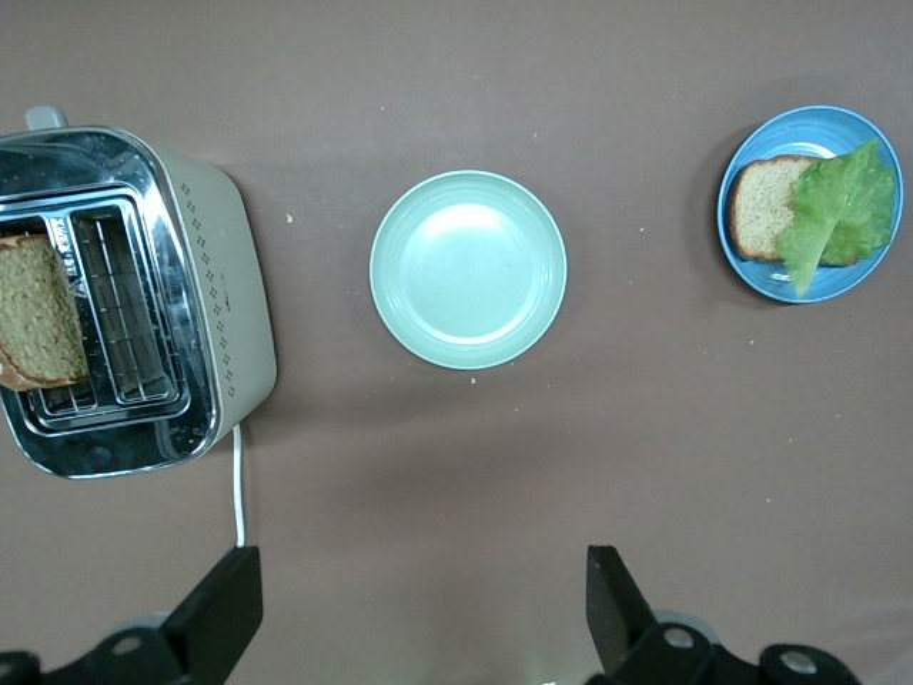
- sideways and up-down TCP shift to the slice near (43, 356): Left by 0.278 m, up by 0.038 m
- claw alignment to the toaster near (147, 227): Left by 0.208 m, up by 0.127 m
